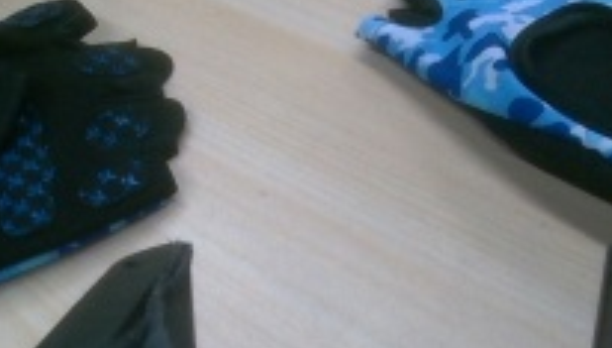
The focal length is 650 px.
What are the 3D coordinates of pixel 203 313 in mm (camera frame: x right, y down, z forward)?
(-25, 34, 157)

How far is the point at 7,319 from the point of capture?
6.35 inches

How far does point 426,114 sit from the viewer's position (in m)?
0.191

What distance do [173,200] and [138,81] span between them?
0.141ft

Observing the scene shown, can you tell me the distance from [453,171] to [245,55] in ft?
0.262

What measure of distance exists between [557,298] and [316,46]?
0.110m

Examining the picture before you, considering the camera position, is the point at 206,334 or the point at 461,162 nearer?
the point at 206,334

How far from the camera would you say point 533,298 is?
0.151 m

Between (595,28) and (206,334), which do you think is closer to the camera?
(206,334)

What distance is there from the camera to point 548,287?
153 millimetres

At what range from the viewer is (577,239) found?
160 millimetres

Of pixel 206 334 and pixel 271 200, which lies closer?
pixel 206 334

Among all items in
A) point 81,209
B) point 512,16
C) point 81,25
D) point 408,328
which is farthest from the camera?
point 81,25

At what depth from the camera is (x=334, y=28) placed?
219 millimetres

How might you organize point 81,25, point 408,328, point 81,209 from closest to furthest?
point 408,328 < point 81,209 < point 81,25

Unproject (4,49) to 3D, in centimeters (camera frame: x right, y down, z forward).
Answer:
(-9.0, -3.7, 20.1)

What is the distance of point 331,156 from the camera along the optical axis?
18.5 cm

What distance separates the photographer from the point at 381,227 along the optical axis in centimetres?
16.8

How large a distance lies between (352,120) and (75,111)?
8.0 centimetres

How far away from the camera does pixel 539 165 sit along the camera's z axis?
169mm

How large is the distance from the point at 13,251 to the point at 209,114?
6.8cm

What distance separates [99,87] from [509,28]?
0.396 ft

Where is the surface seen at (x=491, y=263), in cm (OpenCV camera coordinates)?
(4.7, 2.2, 15.8)
